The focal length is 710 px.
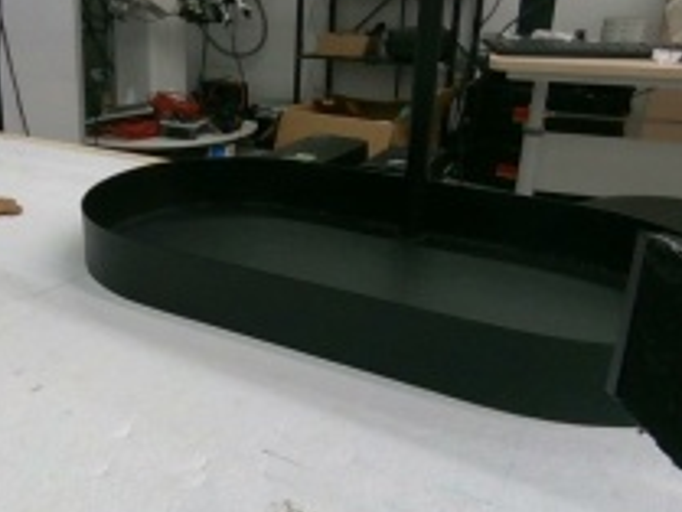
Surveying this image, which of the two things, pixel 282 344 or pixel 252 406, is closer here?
pixel 252 406

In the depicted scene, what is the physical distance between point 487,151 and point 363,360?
2444 mm

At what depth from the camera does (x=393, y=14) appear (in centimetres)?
321.8

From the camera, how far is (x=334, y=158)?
6.190 ft

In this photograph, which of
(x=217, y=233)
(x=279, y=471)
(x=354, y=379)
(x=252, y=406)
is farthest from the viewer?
(x=217, y=233)

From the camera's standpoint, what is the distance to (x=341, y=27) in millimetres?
3317

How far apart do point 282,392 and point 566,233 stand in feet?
0.634

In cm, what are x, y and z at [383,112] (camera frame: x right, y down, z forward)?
(16.1, -58.9, 297.3)

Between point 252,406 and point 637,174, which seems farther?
point 637,174

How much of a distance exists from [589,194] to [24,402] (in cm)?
180.2

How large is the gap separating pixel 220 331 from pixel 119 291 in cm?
5.6

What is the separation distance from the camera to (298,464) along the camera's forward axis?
0.212 metres

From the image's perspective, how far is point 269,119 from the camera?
3.326 meters

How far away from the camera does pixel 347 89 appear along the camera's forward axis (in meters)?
3.389

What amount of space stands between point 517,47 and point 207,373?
54.48 inches

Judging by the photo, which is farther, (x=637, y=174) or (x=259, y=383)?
(x=637, y=174)

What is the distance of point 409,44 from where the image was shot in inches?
119.22

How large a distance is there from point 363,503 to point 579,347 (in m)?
0.085

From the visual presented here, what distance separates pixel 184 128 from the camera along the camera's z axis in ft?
9.846

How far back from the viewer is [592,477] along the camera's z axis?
222 millimetres

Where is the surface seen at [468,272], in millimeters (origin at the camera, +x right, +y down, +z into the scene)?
(59, 8, 363)

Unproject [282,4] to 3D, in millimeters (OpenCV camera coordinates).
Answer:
(-285, -1203, 3367)

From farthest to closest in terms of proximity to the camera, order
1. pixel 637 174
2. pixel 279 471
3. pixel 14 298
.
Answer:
pixel 637 174 > pixel 14 298 > pixel 279 471
